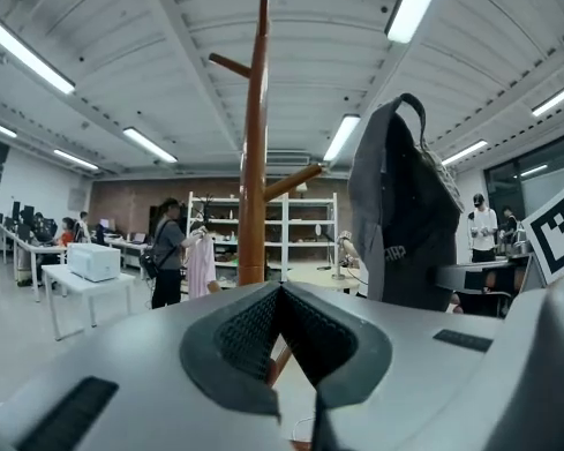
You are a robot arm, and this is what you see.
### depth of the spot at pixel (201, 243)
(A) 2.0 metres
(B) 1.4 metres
(A)

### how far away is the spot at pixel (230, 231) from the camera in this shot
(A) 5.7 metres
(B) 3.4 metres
(B)

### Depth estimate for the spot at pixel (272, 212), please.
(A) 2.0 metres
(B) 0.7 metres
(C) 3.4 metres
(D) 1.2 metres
(C)

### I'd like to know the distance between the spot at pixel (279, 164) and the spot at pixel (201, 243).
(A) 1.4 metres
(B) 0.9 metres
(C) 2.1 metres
(C)

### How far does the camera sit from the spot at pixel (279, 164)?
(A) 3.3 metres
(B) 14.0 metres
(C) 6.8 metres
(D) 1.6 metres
(A)

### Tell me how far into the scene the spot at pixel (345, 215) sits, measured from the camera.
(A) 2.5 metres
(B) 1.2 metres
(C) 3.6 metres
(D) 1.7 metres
(C)

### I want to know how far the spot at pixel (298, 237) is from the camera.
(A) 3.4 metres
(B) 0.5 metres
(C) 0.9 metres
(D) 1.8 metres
(A)

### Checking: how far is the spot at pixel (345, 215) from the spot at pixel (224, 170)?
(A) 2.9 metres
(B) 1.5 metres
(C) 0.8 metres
(A)

